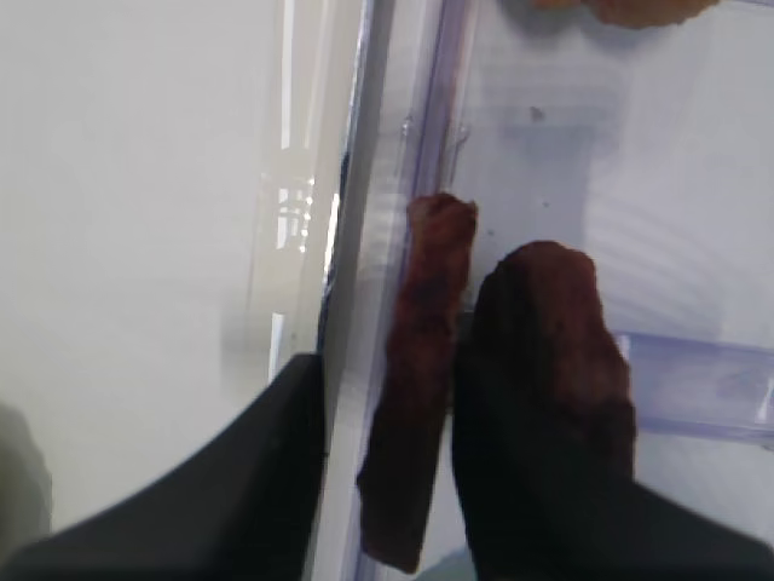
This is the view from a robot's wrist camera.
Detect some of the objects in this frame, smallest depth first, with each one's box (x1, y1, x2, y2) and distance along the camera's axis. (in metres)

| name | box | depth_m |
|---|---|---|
| orange food piece | [357, 194, 478, 573] | 0.110 |
| orange food piece | [472, 242, 636, 476] | 0.125 |
| clear plastic container | [354, 0, 774, 580] | 0.195 |

